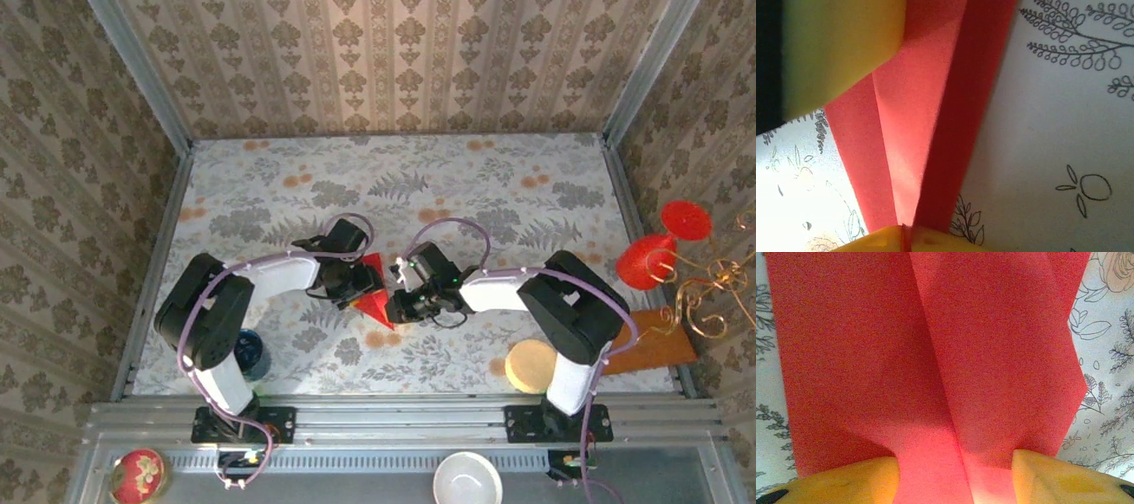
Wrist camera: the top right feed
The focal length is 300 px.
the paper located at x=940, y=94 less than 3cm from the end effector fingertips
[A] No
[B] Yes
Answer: A
